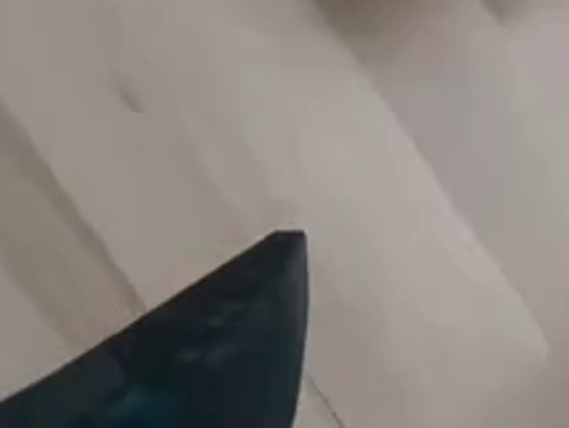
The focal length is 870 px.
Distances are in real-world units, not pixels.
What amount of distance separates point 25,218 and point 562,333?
0.553 feet

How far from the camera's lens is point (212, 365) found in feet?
0.24

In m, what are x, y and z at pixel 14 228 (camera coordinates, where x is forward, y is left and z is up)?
(0.272, 0.077, -0.003)

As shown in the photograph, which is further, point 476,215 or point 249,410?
point 476,215

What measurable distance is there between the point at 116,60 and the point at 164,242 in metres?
0.06

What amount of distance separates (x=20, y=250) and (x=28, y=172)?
23mm

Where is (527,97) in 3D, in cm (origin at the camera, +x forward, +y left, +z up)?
(27.7, -8.0, 3.8)

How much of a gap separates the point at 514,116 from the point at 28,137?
150 mm

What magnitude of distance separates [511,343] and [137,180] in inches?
4.99

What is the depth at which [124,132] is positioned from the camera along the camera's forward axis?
0.898 feet

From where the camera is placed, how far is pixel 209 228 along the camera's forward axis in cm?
27.4

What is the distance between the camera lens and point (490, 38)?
27.8cm

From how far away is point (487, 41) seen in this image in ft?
0.91

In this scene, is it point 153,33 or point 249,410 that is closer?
point 249,410

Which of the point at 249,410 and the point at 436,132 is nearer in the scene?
the point at 249,410

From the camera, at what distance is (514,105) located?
277mm

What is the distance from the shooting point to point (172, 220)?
273 millimetres

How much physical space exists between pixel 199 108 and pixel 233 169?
0.02 meters

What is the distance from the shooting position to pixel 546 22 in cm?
27.8

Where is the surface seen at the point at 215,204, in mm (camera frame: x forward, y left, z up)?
(274, 20, 3)

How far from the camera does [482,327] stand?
27.5 cm
